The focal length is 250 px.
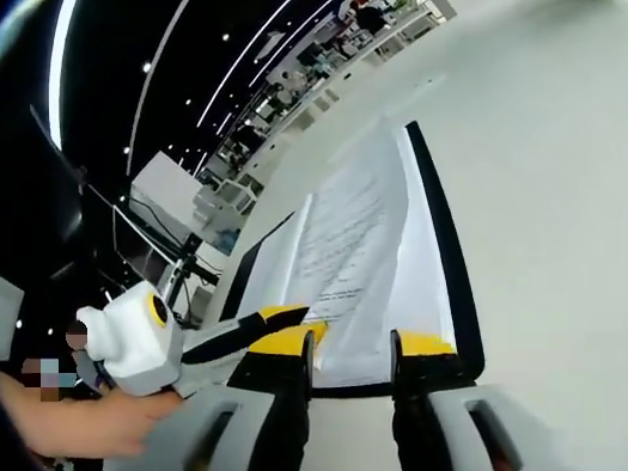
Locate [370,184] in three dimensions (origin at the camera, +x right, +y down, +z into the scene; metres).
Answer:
(0.066, -0.060, 0.289)

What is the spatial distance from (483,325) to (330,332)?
120 mm

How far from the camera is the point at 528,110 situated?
0.478ft

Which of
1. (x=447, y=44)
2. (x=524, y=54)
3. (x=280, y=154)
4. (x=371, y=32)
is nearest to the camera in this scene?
(x=524, y=54)

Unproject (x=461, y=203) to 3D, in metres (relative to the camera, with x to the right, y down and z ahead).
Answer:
(0.112, -0.024, 0.169)

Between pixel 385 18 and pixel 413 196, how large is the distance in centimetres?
483.6

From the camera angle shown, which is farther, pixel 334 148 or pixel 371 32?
pixel 371 32

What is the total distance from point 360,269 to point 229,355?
144 mm

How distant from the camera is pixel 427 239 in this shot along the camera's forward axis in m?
0.171

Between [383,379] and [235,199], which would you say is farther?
[235,199]

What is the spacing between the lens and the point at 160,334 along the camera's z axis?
0.496 ft

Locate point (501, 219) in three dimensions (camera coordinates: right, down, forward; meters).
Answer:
(0.122, -0.009, 0.132)

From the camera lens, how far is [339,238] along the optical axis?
0.271 meters

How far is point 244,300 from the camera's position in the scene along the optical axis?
431mm

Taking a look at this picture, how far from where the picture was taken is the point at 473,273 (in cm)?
13.2

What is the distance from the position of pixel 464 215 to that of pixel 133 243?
80.2cm

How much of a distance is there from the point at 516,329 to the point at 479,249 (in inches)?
2.41

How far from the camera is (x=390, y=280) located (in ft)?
0.578

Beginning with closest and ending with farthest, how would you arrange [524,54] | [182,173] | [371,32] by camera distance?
[524,54] → [371,32] → [182,173]

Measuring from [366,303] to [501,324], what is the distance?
0.101m

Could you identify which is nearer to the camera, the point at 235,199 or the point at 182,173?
the point at 235,199

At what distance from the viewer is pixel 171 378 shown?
14.1 centimetres

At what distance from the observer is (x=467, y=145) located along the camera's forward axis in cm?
19.6
